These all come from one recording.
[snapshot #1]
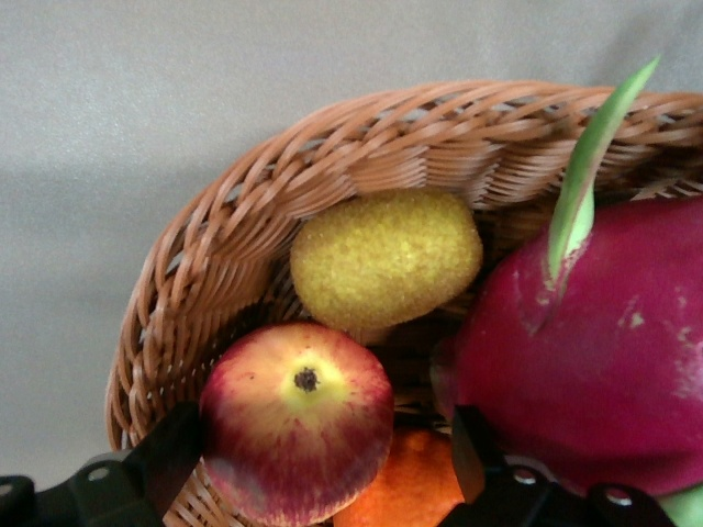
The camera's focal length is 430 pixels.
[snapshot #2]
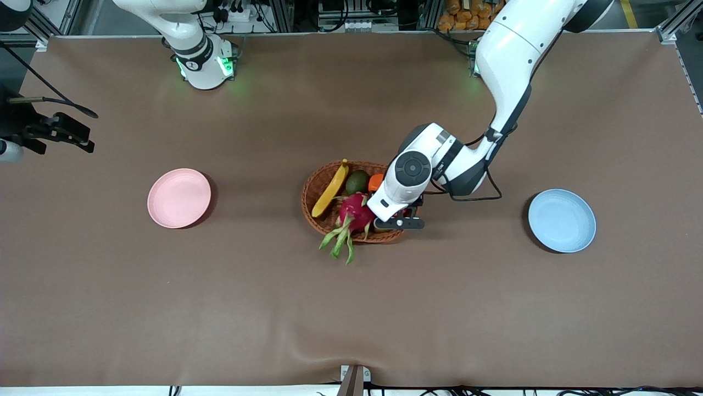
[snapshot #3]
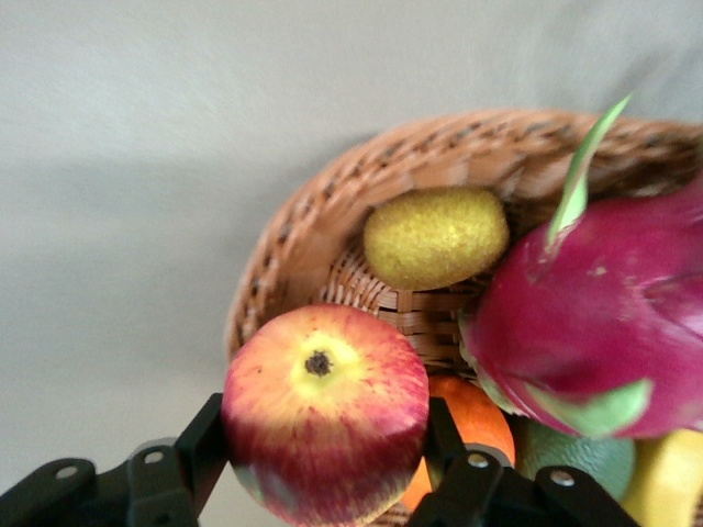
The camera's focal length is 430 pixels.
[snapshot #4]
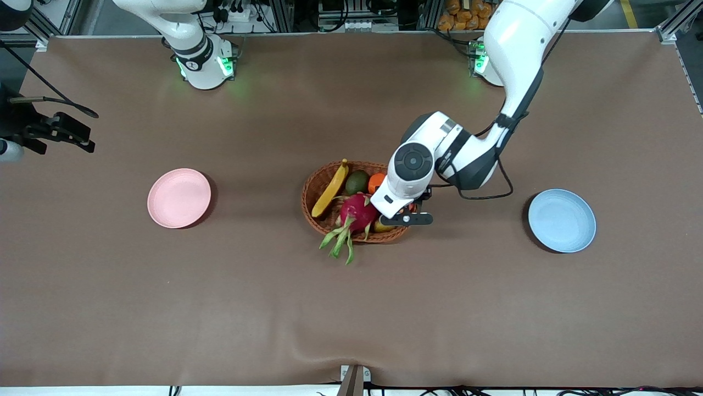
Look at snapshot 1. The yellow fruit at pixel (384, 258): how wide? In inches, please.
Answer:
1.7 inches
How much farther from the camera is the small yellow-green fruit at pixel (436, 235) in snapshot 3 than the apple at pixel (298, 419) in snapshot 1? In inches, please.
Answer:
1.9 inches
